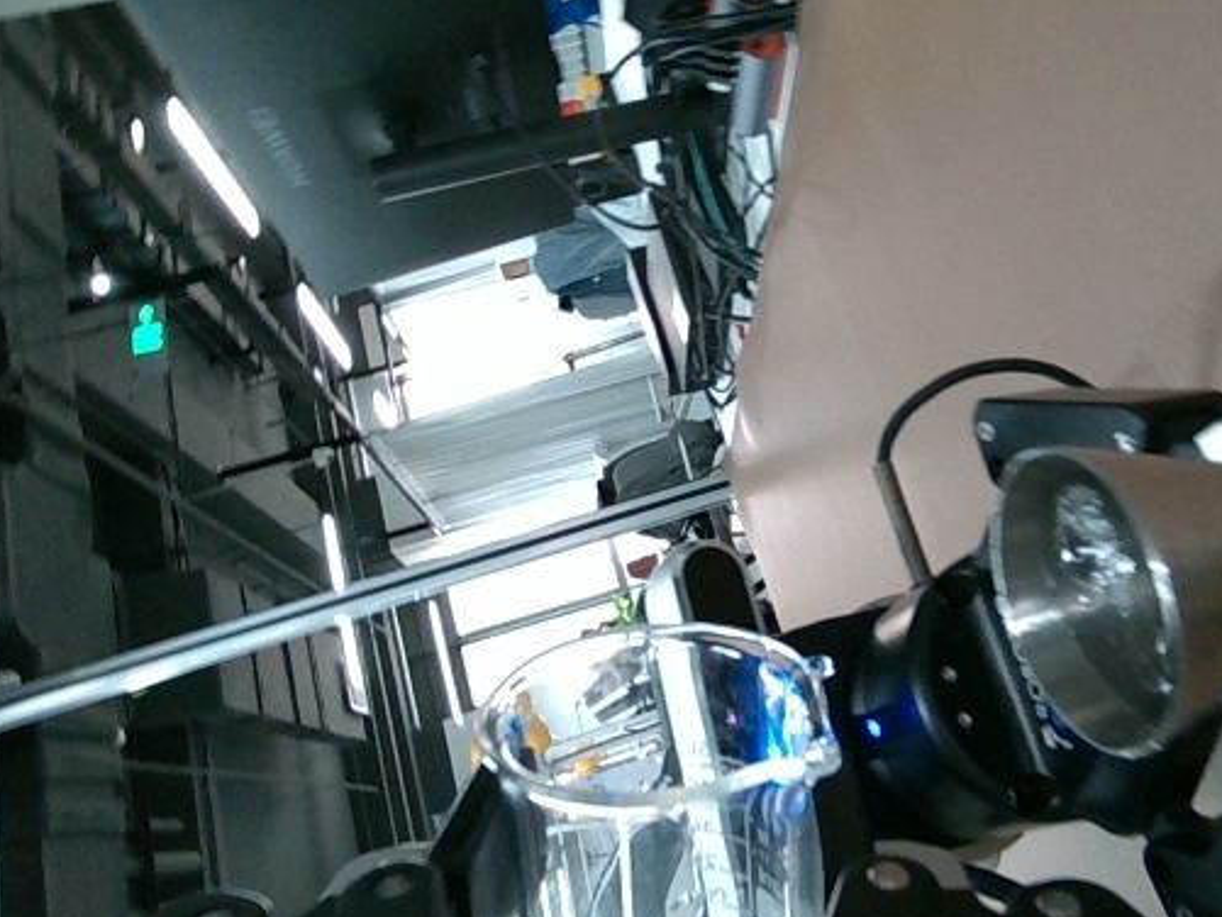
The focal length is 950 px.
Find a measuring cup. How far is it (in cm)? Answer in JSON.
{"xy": [657, 757], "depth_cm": 16.7}
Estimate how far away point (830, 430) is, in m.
0.800
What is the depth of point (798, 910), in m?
0.138
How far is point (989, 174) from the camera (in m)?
0.425
